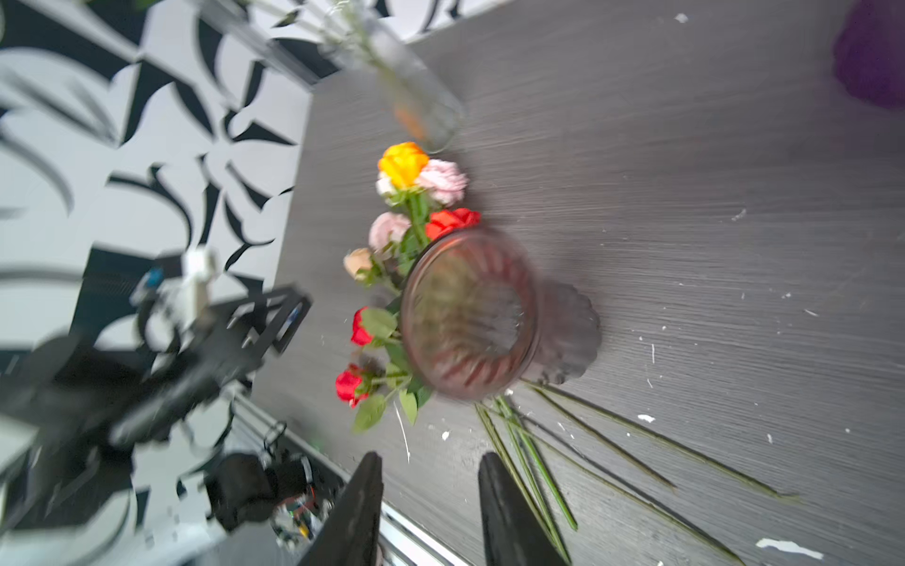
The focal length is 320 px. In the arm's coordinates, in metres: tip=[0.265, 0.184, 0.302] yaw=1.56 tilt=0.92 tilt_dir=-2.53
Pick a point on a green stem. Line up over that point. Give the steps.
Green stem: at (601, 411)
Where the gripper would land: (605, 395)
Gap right in the picture: about -0.004 m
Gap up in the picture: about -0.015 m
Picture right, in the arm's axes = (cos(yaw), sin(yaw)) = (cos(1.56), sin(1.56)) = (0.011, 1.000)
Picture up, in the arm's axes = (-sin(yaw), cos(yaw)) = (-1.000, 0.011)
Move = gap right * picture right + gap up * picture up = -0.004 * (0.011, 1.000) + (-0.015) * (-1.000, 0.011) = (0.015, -0.004) m
New position = tip + move = (0.265, 0.184) + (0.015, -0.004) = (0.280, 0.180) m
Distance to move = sqrt(0.015^2 + (-0.004)^2) = 0.016 m
Already lined up (within 0.02 m)? 0.016 < 0.02, so yes
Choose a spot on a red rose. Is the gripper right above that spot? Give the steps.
Red rose: at (363, 338)
Where the gripper would land: (605, 395)
Gap right in the picture: about -0.309 m
Gap up in the picture: about 0.066 m
Picture right, in the arm's axes = (cos(yaw), sin(yaw)) = (cos(1.56), sin(1.56)) = (0.011, 1.000)
Picture up, in the arm's axes = (-sin(yaw), cos(yaw)) = (-1.000, 0.011)
Move = gap right * picture right + gap up * picture up = -0.309 * (0.011, 1.000) + 0.066 * (-1.000, 0.011) = (-0.069, -0.308) m
New position = tip + move = (0.265, 0.184) + (-0.069, -0.308) = (0.196, -0.124) m
Distance to move = sqrt((-0.069)^2 + (-0.308)^2) = 0.316 m
Lined up (within 0.02 m)? 0.316 >= 0.02, so no
